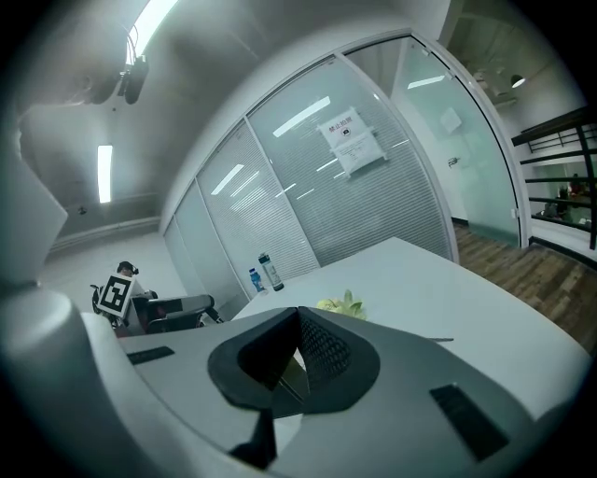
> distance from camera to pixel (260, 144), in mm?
1201mm.
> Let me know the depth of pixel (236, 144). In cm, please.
133.1cm.
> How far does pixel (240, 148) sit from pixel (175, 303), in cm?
163.7cm.
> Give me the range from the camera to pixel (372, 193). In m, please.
0.950m.
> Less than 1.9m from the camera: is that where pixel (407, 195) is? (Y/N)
Y.
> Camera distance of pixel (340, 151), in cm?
95.9cm.
